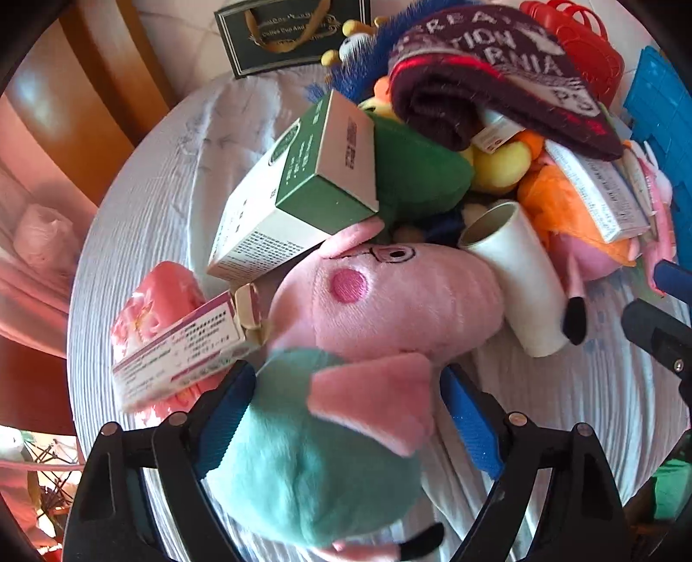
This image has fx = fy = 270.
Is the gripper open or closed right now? The gripper is open, with its two fingers spread well apart.
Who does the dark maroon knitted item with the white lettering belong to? I can't tell from the photo who owns the dark maroon knitted item.
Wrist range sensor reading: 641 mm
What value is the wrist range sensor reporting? The wrist range sensor is reporting 641 mm.
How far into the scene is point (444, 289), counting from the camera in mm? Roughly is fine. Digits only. 112
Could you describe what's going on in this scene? A round table covered with a pale, wrinkled cloth holds a jumble of plush toys, small boxes and other items. A pink plush pig in a teal outfit lies in front, with a green and white box, a white tube and a dark maroon knitted item around it. Black gripper fingers with blue pads reach in from the bottom of the view.
